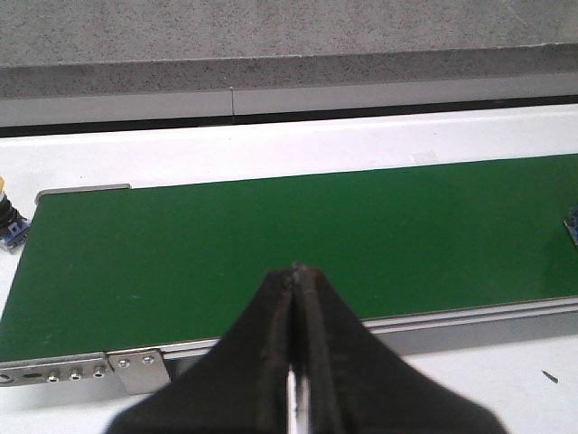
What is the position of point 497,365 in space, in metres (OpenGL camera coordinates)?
(0.167, -0.136, -0.360)

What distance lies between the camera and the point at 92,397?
33.8cm

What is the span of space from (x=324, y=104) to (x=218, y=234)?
0.27 meters

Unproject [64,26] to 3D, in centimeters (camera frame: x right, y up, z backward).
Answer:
(-26.0, 19.6, -51.6)

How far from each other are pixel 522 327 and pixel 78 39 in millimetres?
536

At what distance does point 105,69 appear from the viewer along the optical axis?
479mm

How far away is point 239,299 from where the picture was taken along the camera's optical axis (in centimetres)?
32.1

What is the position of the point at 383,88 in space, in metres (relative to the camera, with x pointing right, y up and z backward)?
(0.117, 0.136, -0.556)

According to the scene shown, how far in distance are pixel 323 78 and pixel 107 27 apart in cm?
25.9

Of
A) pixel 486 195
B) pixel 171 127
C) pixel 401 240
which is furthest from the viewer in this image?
pixel 171 127

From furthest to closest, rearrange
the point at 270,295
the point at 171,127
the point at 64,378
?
the point at 171,127
the point at 64,378
the point at 270,295

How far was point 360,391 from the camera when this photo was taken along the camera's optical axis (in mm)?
65

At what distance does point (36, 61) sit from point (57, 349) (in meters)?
0.32

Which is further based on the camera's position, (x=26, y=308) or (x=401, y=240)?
(x=401, y=240)

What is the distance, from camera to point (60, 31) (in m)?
0.52

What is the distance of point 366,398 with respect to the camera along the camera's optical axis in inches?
2.49

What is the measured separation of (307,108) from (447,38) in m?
0.18

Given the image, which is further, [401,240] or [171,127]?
[171,127]

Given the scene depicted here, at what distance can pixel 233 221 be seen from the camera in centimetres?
37.0

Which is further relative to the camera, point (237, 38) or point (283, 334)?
point (237, 38)

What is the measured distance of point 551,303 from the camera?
326 millimetres

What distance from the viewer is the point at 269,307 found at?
0.310 ft

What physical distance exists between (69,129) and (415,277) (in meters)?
0.44
